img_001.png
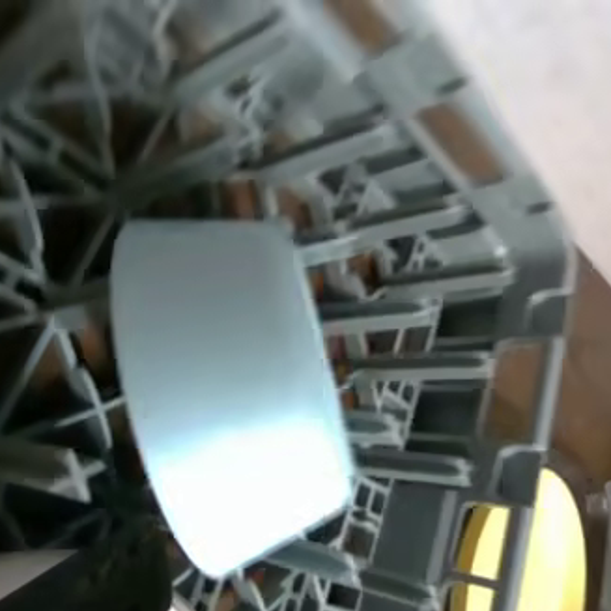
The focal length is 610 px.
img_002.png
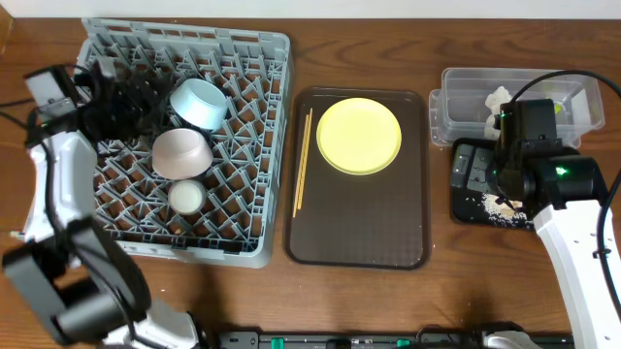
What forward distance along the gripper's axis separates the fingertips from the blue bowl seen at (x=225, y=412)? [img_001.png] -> I'd say 0.063 m.
